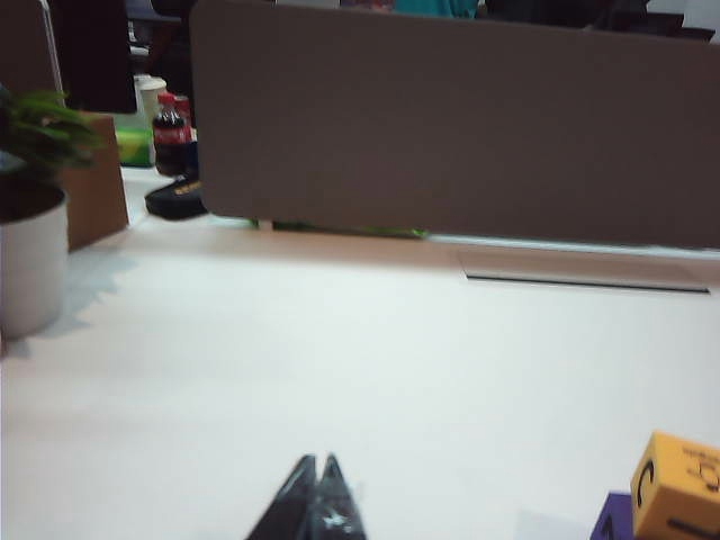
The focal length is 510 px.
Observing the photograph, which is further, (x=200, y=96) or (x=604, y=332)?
(x=200, y=96)

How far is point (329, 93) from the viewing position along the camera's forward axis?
2.453 ft

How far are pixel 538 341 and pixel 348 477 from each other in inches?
12.10

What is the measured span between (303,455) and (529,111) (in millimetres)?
591

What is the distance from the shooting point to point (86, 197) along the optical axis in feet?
2.362

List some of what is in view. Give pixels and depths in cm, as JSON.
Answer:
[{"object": "white plant pot", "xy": [33, 264], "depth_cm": 51.1}]

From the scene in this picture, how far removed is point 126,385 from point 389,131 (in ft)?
1.645

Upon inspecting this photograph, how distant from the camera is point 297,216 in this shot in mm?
834

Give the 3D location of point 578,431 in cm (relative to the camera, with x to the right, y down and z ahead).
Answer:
(19.4, 14.9, 47.7)

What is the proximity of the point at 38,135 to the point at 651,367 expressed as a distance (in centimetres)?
69.0

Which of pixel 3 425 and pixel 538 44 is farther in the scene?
pixel 538 44

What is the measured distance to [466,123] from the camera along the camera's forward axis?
0.767 metres

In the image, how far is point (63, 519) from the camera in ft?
1.173

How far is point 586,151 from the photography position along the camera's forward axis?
78.9 cm

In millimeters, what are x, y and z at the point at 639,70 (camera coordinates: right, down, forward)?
(387, -289, 736)

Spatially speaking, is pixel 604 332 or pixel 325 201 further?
pixel 325 201

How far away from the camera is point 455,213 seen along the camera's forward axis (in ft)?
2.735

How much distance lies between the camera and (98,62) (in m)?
0.928
